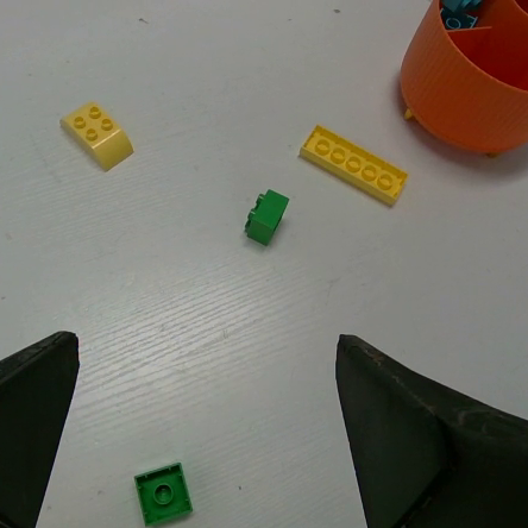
| the small yellow brick at (89, 125) left/right from fingers (inches; use signs: + is right) | -4.3 |
| side shift to align with the green square at (163, 490) (inches; positive means right) | -1.3 |
| the green brick at (263, 219) L-R distance from jaws (inches; count right as positive) | 1.4 |
| forward distance from the fingertips along the tool axis to the green brick at (263, 219) (inches) | 7.6 |
| tool tip to the small yellow brick at (89, 125) along axis (inches) | 10.9 |
| the green square at (163, 490) forward separation from the fingertips along the tool axis (inches) | 0.5 |
